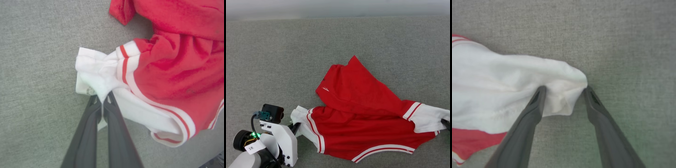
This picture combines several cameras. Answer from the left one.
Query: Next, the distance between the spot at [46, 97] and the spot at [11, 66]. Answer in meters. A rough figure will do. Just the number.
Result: 0.05
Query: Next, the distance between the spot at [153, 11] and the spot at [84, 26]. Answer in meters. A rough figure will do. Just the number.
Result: 0.08
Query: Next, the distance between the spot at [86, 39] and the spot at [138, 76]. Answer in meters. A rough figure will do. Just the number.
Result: 0.07
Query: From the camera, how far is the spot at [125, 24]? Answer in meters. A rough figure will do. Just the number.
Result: 0.14
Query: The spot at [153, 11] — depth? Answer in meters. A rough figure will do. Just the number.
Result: 0.11
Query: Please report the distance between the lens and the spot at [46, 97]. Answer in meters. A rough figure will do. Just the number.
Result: 0.11
